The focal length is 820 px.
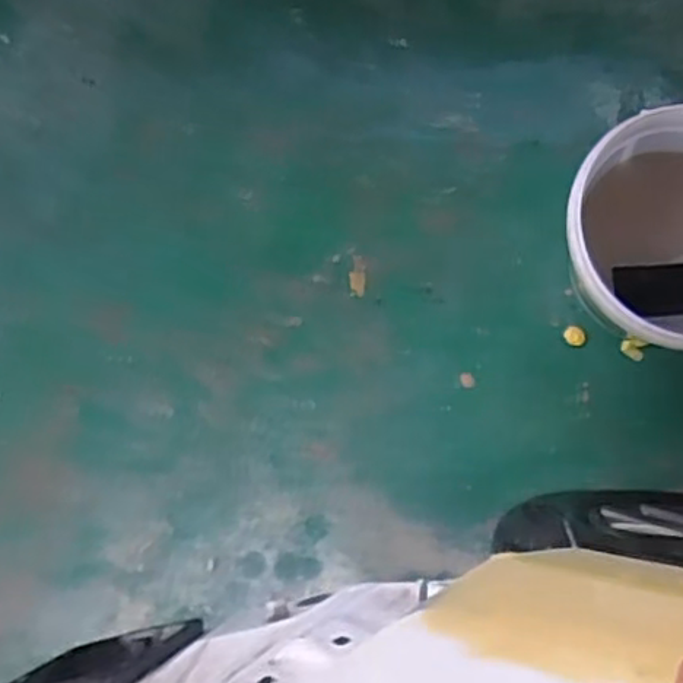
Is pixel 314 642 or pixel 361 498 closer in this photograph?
pixel 314 642

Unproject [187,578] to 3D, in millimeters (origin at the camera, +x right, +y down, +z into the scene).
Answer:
(-203, 322, 1326)

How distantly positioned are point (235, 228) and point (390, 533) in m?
0.518

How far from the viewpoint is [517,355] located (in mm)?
1267

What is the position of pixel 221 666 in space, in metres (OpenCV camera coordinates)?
(-0.070, 0.202, 0.609)

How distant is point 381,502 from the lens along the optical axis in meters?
1.292

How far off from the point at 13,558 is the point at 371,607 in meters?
0.901

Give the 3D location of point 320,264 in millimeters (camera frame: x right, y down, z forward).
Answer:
(-27, -127, 1316)

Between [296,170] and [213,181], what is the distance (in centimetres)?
13.1

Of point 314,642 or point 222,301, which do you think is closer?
point 314,642

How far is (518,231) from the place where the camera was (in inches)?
49.80

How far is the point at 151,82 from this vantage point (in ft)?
4.389

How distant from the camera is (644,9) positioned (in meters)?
1.210

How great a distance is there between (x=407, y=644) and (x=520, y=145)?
92.0 cm

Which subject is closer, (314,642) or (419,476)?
(314,642)

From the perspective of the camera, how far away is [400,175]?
1.294m

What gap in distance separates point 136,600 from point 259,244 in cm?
52.9

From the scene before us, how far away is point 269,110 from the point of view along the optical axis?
4.351 feet

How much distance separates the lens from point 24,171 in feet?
4.495

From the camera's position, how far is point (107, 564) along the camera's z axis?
4.439 ft

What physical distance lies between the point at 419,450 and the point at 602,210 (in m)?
0.463
